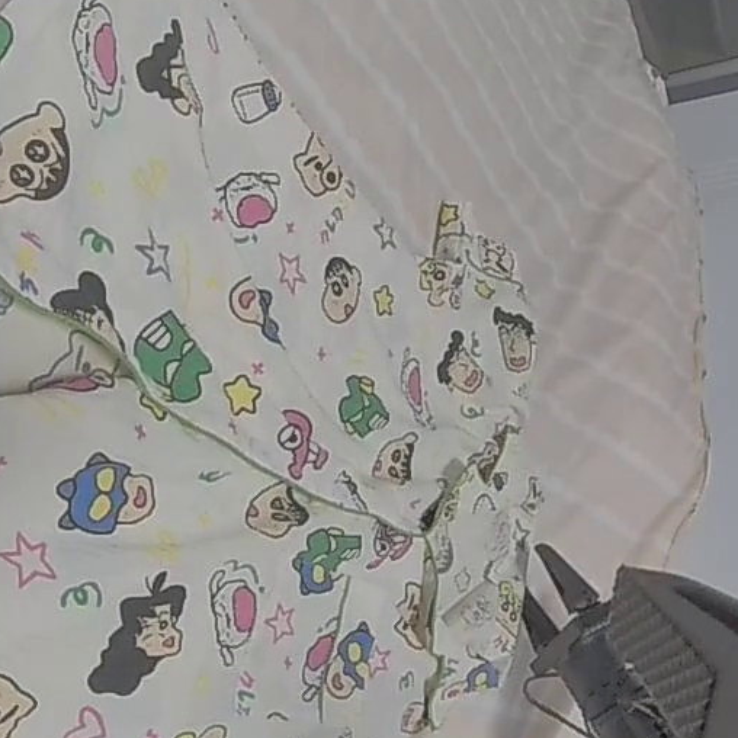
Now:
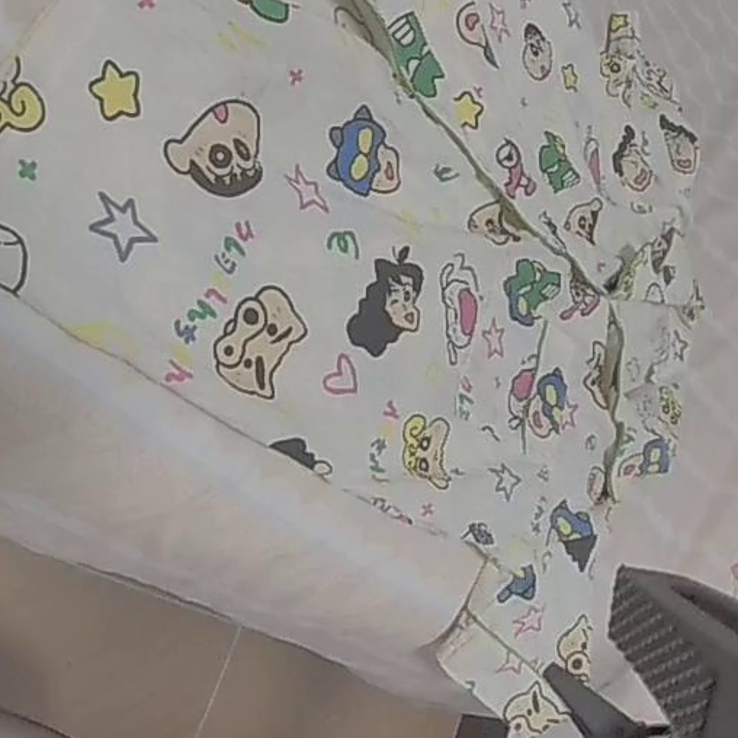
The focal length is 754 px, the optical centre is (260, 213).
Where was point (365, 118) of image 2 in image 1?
[100, 462]
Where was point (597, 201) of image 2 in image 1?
[413, 430]
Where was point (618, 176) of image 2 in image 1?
[444, 385]
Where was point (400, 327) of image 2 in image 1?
[157, 656]
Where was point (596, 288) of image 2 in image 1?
[406, 531]
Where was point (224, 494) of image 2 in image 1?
out of view
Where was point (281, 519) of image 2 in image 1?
out of view
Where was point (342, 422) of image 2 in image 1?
out of view
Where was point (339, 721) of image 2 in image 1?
out of view
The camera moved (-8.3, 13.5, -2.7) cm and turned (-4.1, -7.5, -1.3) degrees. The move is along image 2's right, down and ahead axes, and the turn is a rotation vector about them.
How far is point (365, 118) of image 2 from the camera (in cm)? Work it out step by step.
Same point in image 1: (100, 462)
Lens distortion: too large to triangulate
Depth: about 36.8 cm
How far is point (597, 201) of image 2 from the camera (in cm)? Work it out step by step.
Same point in image 1: (413, 430)
Lens distortion: too large to triangulate
Depth: about 56.7 cm
